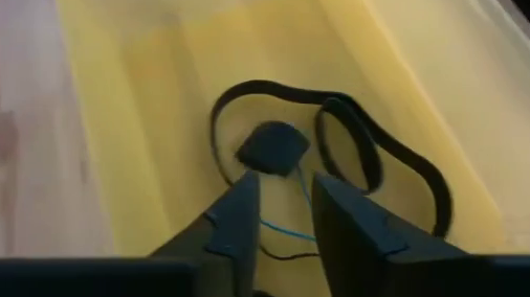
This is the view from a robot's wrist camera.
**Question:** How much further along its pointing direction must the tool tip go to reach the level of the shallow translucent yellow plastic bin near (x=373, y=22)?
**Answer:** roughly 14.6 centimetres

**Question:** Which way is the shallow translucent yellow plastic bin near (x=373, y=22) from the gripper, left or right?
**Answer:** right

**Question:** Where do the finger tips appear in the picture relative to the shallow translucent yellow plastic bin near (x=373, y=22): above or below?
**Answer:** below

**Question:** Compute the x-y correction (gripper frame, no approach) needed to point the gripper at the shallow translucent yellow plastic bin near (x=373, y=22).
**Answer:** right 6.7 centimetres / up 4.4 centimetres

